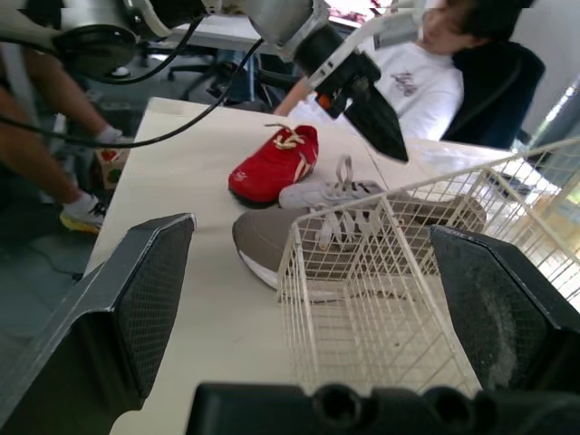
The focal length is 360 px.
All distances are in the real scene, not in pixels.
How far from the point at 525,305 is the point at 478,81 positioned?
3.263 ft

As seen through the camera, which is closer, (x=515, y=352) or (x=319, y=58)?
(x=515, y=352)

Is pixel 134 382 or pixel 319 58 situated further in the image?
pixel 319 58

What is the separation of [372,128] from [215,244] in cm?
20.4

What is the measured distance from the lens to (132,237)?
75mm

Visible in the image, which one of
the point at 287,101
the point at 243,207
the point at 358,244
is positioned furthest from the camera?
the point at 287,101

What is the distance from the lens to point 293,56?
33.4 centimetres

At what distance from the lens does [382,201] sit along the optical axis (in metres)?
0.26

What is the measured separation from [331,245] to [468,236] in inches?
9.48

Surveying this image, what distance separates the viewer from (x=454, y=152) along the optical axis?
27.86 inches

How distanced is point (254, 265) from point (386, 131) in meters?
0.18

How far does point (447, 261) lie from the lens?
0.302ft

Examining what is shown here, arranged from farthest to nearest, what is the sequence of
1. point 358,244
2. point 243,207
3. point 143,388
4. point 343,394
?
point 243,207
point 358,244
point 143,388
point 343,394

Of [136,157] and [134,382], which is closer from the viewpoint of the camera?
[134,382]

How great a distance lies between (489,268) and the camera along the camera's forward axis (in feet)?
0.24

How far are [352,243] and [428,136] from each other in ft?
2.16

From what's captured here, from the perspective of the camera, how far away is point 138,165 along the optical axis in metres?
0.48

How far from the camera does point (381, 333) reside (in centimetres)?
33.2

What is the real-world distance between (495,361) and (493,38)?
1.01 metres

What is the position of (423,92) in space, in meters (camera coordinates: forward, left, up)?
(0.893, -0.335, 0.311)

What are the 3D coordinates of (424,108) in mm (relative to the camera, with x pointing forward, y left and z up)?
(886, -335, 270)

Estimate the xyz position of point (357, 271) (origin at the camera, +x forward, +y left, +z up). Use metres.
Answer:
(0.340, -0.064, -0.052)

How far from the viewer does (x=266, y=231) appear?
0.37 meters
